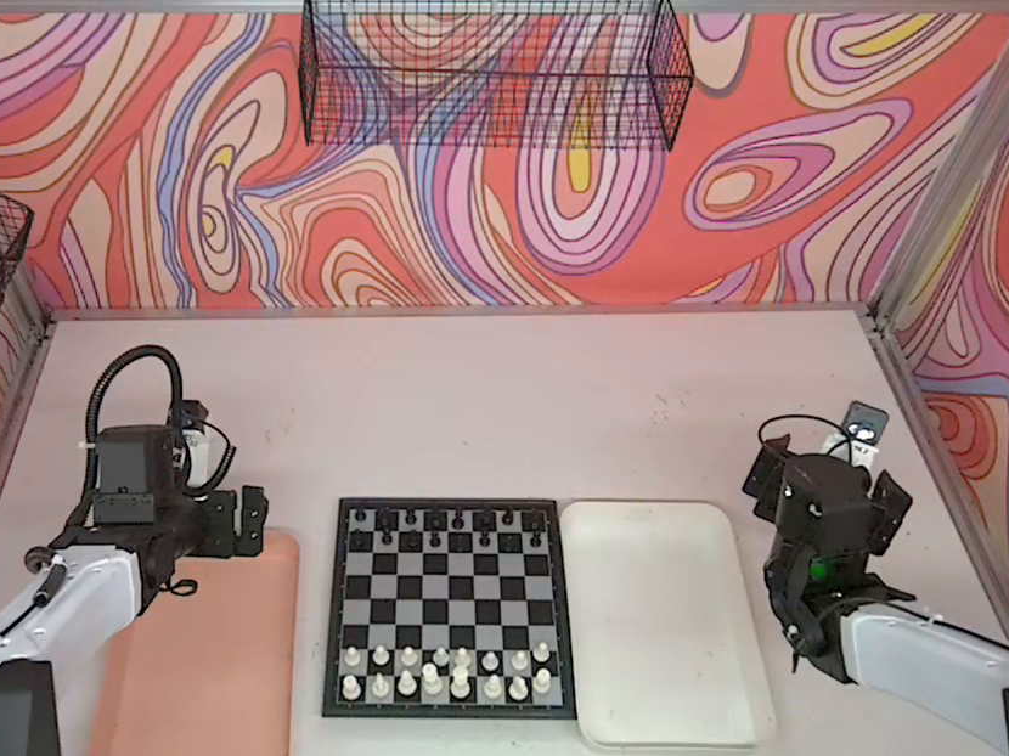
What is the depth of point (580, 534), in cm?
101.3
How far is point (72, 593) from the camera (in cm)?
57.1
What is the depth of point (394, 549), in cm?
98.4
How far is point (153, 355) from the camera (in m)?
0.752
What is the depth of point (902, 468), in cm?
108.4
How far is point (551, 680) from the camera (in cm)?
87.2
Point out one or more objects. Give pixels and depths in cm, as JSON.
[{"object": "black white chess board", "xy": [441, 607], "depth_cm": 93.8}]
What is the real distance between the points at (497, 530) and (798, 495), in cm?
36.2
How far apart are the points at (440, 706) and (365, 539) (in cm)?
20.2
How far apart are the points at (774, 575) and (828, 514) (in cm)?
9.6
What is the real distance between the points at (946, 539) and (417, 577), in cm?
61.0
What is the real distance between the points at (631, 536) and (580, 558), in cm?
6.8
